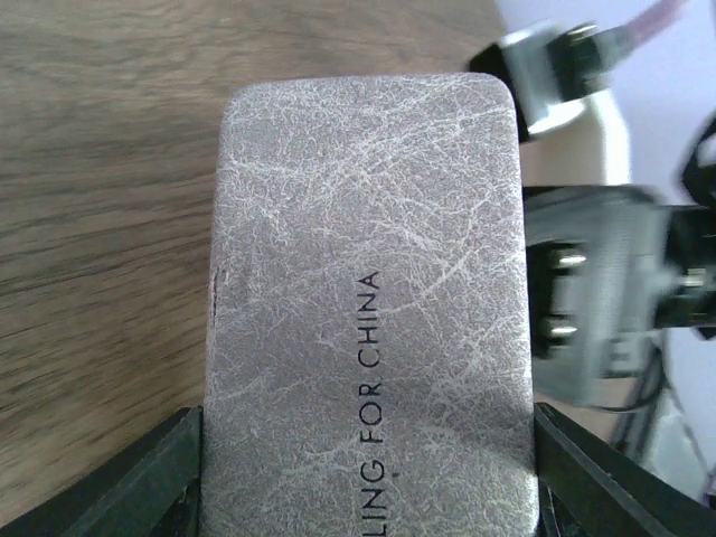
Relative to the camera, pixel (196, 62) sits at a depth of 223 millimeters.
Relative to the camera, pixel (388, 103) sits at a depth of 93 millimeters.
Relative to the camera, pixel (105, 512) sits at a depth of 54 millimeters.
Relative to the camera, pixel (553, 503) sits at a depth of 61 millimeters.
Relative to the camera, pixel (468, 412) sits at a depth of 80 millimeters.
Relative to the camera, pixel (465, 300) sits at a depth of 84 millimeters.
